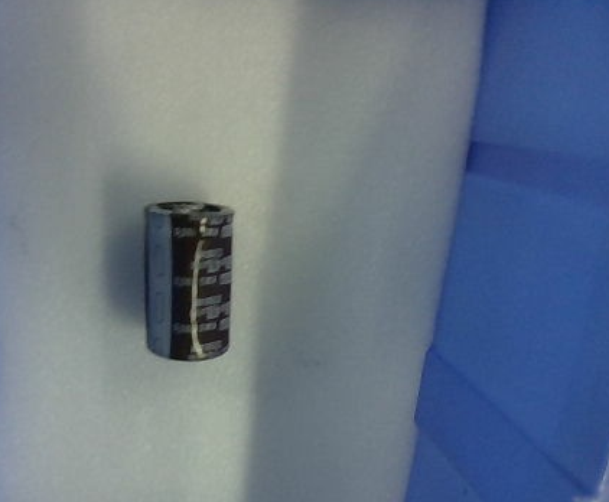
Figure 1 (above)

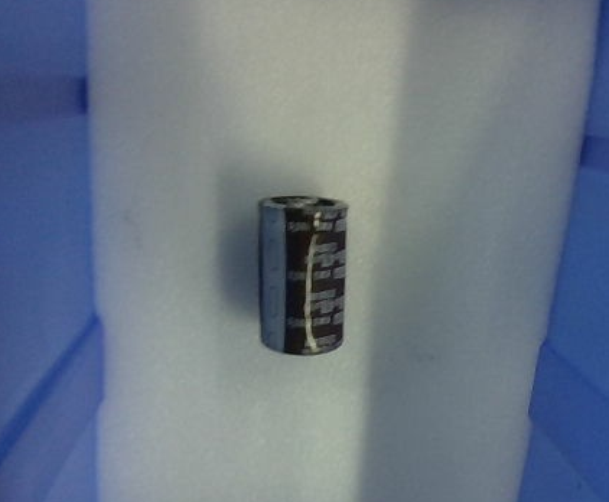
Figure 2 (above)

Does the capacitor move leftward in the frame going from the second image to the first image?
Yes.
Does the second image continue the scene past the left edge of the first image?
Yes.
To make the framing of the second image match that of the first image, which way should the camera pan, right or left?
Right.
